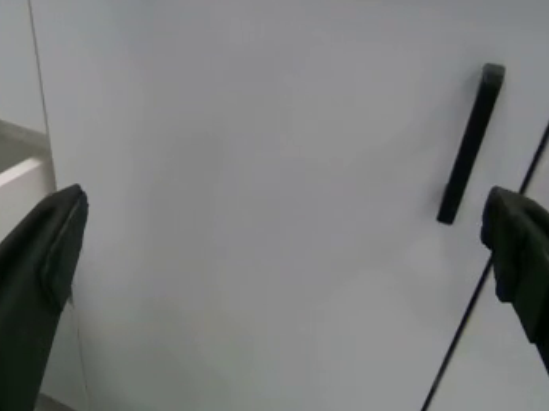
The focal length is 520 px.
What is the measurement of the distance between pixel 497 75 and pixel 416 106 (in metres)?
0.055

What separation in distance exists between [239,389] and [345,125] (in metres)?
0.329

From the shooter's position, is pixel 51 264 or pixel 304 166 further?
pixel 304 166

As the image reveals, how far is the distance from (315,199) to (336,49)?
0.111m

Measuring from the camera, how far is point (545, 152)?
0.987 ft

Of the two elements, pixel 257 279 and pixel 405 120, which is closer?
pixel 405 120

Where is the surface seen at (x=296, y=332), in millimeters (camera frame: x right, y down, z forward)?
(19, 115, 458)

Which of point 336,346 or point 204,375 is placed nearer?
point 336,346

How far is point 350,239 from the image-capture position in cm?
38.5

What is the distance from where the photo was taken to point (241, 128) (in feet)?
1.231

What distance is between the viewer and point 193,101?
0.380 m

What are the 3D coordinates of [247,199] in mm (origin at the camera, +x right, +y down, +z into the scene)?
(-22, -4, 406)

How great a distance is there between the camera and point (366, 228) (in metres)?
0.374

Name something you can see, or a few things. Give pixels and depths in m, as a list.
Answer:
- cabinet fronts [271,199]: 0.396 m

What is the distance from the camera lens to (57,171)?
0.486 m

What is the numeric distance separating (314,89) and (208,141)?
0.324 ft

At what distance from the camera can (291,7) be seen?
0.316 m

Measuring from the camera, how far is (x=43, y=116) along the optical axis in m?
0.457
